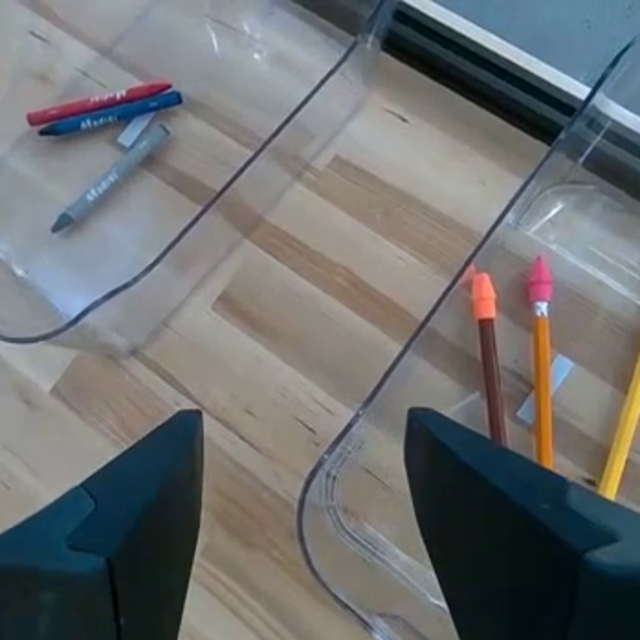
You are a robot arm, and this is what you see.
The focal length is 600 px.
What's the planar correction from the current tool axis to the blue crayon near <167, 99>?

6.4 cm left and 6.1 cm up.

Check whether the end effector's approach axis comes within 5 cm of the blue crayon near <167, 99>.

No.

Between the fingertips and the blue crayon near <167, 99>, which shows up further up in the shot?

The blue crayon near <167, 99>.

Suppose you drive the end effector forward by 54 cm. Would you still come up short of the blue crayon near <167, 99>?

No.

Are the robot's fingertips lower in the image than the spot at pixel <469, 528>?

No.

